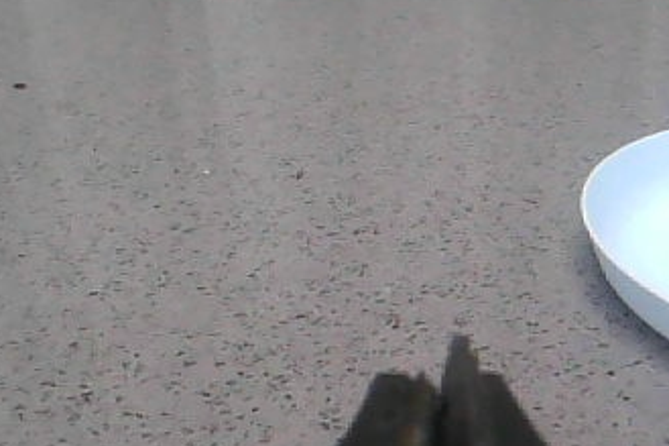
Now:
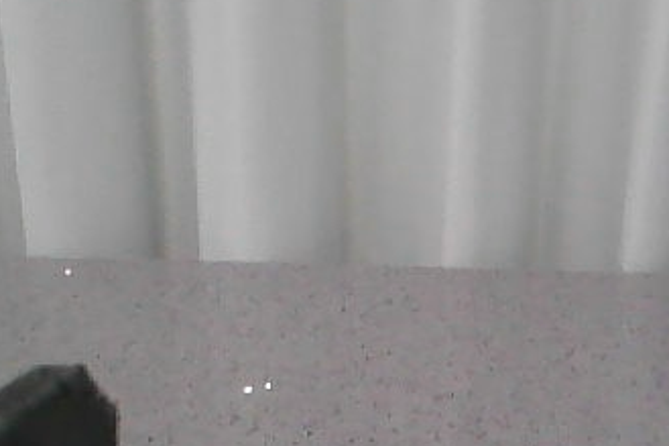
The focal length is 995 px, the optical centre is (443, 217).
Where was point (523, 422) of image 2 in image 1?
[548, 90]
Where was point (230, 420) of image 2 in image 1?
[233, 92]
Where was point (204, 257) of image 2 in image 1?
out of view
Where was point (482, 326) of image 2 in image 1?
[502, 32]
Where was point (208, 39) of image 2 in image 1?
out of view
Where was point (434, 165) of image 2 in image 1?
out of view
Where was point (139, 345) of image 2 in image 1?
[135, 46]
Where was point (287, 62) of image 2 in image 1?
out of view
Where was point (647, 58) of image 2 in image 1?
out of view
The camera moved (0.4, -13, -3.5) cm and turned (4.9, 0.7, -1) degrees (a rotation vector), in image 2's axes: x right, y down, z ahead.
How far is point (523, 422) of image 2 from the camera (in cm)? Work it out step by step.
Same point in image 1: (548, 90)
Lens distortion: small
Without the rotation = (548, 90) rotated by (-4.9, -0.7, 1) degrees = (536, 178)
Parallax in y = 178 − 422 = -244 px
Pixels from centre = 178 − 217 = -39 px
Depth = (focal length × move down − pixels from centre × move ahead) / parallax = (995 × (-13) − (-39) × (-3.5)) / (-244) = (-12935 − 136.5) / (-244) = -13071.5 / (-244) = 53.6 cm
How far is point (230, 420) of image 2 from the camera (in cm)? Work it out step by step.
Same point in image 1: (233, 92)
Lens distortion: small
Without the rotation = (233, 92) rotated by (-4.9, -0.7, 1) degrees = (223, 174)
Parallax in y = 174 − 420 = -246 px
Pixels from centre = 174 − 217 = -43 px
Depth = (focal length × move down − pixels from centre × move ahead) / parallax = (995 × (-13) − (-43) × (-3.5)) / (-246) = (-12935 − 150.5) / (-246) = -13085.5 / (-246) = 53.2 cm
